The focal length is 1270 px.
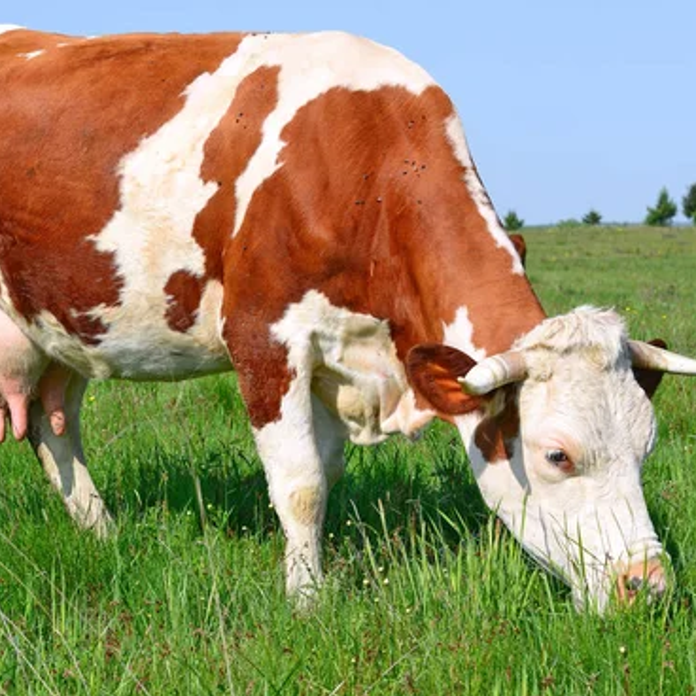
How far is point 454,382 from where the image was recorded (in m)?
4.33

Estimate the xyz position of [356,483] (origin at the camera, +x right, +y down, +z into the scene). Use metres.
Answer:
(0.04, 0.66, 6.24)

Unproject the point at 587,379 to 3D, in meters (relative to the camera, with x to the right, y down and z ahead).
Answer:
(0.79, 0.10, 4.23)

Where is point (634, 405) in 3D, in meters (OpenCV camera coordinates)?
(0.95, 0.19, 4.23)

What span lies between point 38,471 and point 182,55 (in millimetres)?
2533

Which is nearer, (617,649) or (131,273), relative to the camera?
(617,649)

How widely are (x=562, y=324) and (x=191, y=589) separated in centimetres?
159

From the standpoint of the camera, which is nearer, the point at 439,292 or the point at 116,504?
the point at 439,292

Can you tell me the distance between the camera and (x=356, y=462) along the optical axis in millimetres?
6780

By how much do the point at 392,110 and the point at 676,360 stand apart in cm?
146

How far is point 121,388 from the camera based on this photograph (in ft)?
30.6

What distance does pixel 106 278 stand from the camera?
5374 mm

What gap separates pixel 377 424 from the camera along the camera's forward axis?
16.9ft

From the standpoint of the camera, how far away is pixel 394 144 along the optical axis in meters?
4.88

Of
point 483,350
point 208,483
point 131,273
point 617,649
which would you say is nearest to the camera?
point 617,649

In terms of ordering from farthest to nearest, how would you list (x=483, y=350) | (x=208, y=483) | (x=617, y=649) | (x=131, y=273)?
(x=208, y=483) > (x=131, y=273) > (x=483, y=350) > (x=617, y=649)

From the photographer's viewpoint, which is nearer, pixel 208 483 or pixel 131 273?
pixel 131 273

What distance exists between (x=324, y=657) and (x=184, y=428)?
11.1 ft

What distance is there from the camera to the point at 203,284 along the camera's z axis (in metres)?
5.19

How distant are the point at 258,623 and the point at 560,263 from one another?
83.9 feet

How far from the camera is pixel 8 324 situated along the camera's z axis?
6116mm

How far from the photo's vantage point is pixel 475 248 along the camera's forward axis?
466cm

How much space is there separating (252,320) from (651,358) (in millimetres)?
1495
